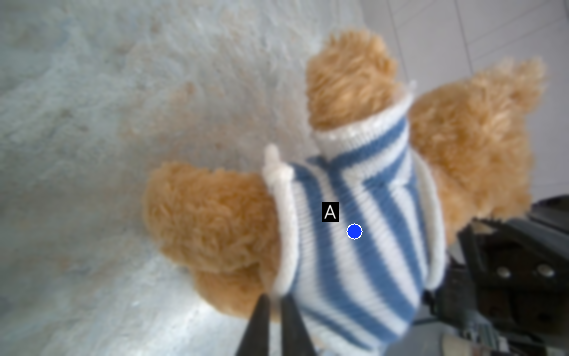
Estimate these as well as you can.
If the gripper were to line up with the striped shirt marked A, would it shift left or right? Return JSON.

{"estimate": "right"}

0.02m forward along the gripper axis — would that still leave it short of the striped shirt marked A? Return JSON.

{"estimate": false}

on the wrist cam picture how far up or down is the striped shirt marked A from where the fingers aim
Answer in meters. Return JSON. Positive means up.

{"up_m": 0.032}

